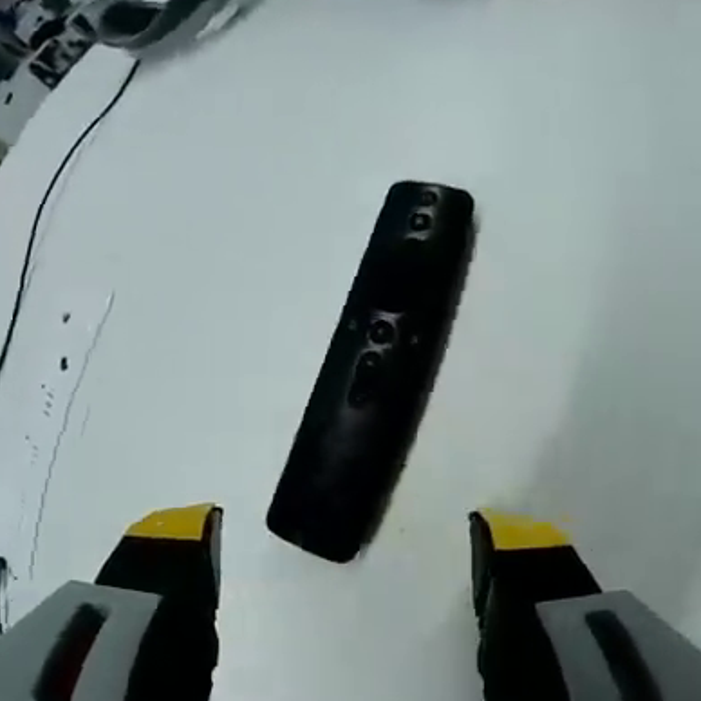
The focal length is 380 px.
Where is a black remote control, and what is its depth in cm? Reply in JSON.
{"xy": [373, 385], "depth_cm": 13.1}
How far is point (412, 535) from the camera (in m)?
0.127
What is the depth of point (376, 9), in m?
0.224
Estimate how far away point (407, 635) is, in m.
0.114
